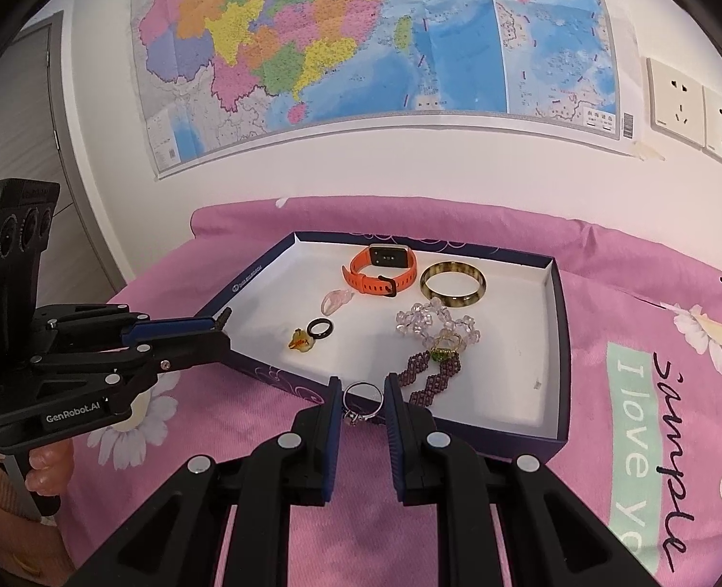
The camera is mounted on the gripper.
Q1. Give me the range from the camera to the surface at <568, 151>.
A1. 23.8 cm

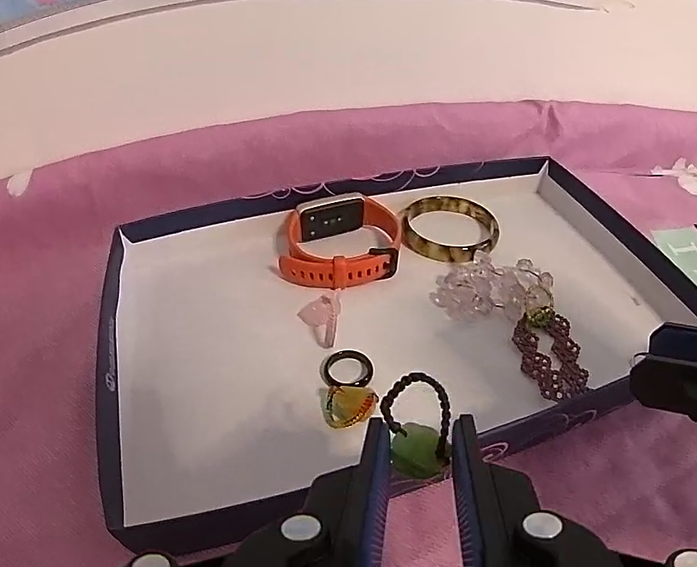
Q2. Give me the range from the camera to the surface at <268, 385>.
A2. 22.0 cm

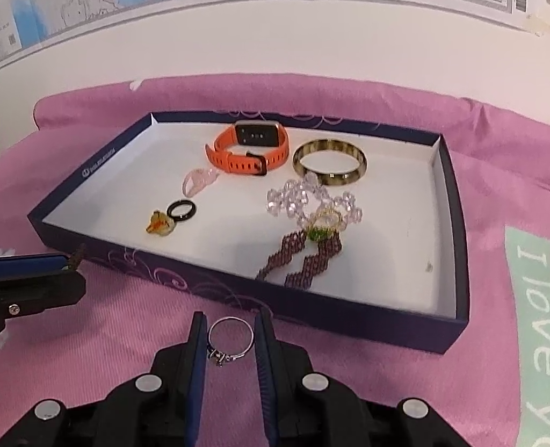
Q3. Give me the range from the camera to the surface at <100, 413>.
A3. 5.8 cm

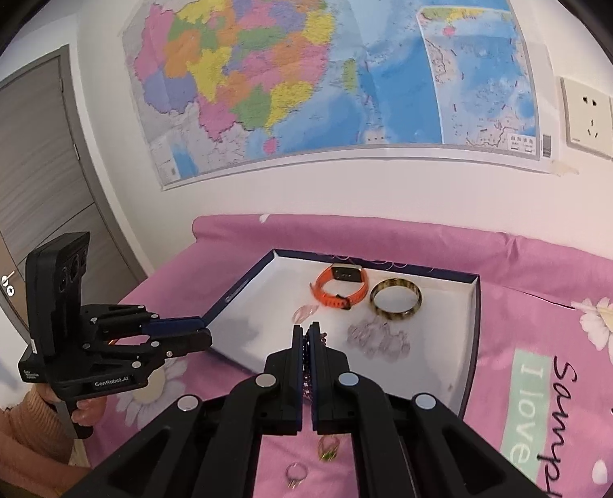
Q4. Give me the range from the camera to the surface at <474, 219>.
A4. 28.4 cm

